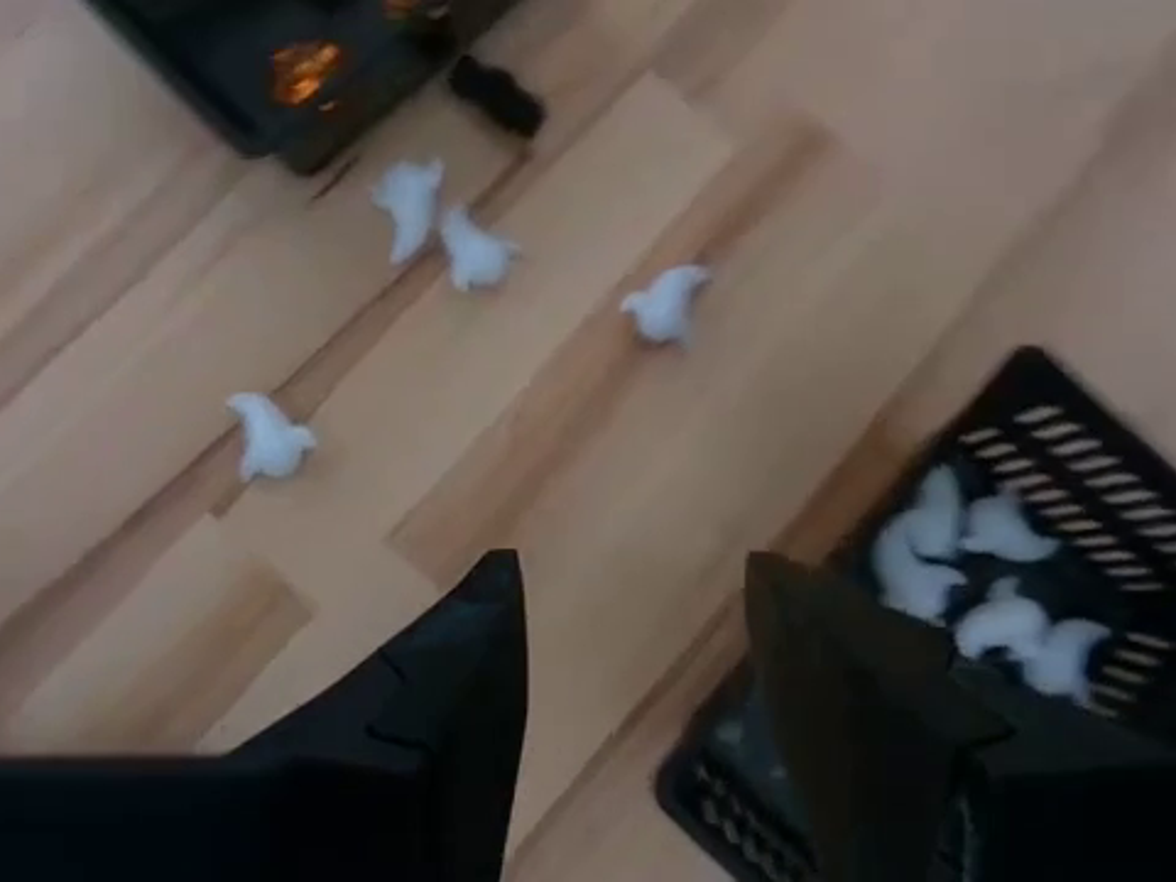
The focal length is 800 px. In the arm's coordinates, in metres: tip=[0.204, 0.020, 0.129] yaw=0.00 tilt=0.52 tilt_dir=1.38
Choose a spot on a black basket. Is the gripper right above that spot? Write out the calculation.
Black basket: at (1157, 572)
Spot straight below the gripper: (567, 580)
Offset right in the picture ≈ 0.171 m
Offset up in the picture ≈ 0.001 m
Picture right, in the arm's axes = (cos(yaw), sin(yaw)) = (cos(0.00), sin(0.00)) = (1.000, 0.000)
Picture up, in the arm's axes = (-sin(yaw), cos(yaw)) = (0.000, 1.000)
Move = offset right × picture right + offset up × picture up = 0.171 × (1.000, 0.000) + 0.001 × (0.000, 1.000) = (0.171, 0.001) m
Target = tip + move = (0.204, 0.020) + (0.171, 0.001) = (0.375, 0.021) m
Distance to move = √(0.171² + 0.001²) = 0.171 m
Lined up (within 0.02 m)? 0.171 ≥ 0.02, so no
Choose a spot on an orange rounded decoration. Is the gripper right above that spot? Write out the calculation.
Orange rounded decoration: at (309, 60)
Spot straight below the gripper: (567, 580)
Offset right in the picture ≈ -0.084 m
Offset up in the picture ≈ 0.163 m
Picture right, in the arm's axes = (cos(yaw), sin(yaw)) = (cos(0.00), sin(0.00)) = (1.000, 0.000)
Picture up, in the arm's axes = (-sin(yaw), cos(yaw)) = (0.000, 1.000)
Move = offset right × picture right + offset up × picture up = -0.084 × (1.000, 0.000) + 0.163 × (0.000, 1.000) = (-0.084, 0.163) m
Target = tip + move = (0.204, 0.020) + (-0.084, 0.163) = (0.120, 0.183) m
Distance to move = √((-0.084)² + 0.163²) = 0.183 m
Lined up (within 0.02 m)? 0.183 ≥ 0.02, so no
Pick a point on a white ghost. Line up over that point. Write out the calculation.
White ghost: at (282, 439)
Spot straight below the gripper: (567, 580)
Offset right in the picture ≈ -0.087 m
Offset up in the picture ≈ 0.042 m
Picture right, in the arm's axes = (cos(yaw), sin(yaw)) = (cos(0.00), sin(0.00)) = (1.000, 0.000)
Picture up, in the arm's axes = (-sin(yaw), cos(yaw)) = (0.000, 1.000)
Move = offset right × picture right + offset up × picture up = -0.087 × (1.000, 0.000) + 0.042 × (0.000, 1.000) = (-0.087, 0.042) m
Target = tip + move = (0.204, 0.020) + (-0.087, 0.042) = (0.117, 0.062) m
Distance to move = √((-0.087)² + 0.042²) = 0.097 m
Lined up already (within 0.02 m)? 0.097 ≥ 0.02, so no
